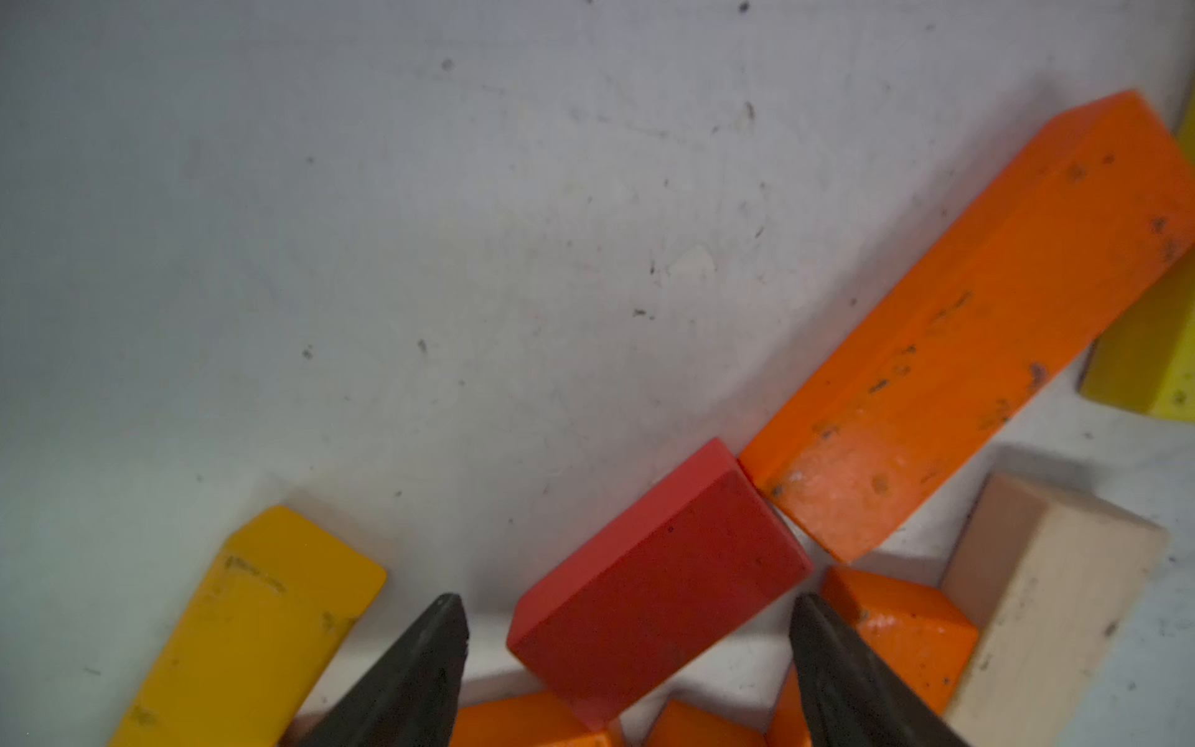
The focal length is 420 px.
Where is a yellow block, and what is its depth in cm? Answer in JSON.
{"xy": [288, 587], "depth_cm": 8.3}
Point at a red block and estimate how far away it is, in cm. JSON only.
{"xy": [699, 556], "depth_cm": 8.7}
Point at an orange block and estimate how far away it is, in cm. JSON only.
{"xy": [1077, 229], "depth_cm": 7.4}
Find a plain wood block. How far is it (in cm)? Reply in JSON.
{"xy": [1055, 556], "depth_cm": 8.8}
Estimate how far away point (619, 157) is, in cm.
7.9
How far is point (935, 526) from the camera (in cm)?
10.2
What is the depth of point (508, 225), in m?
0.081
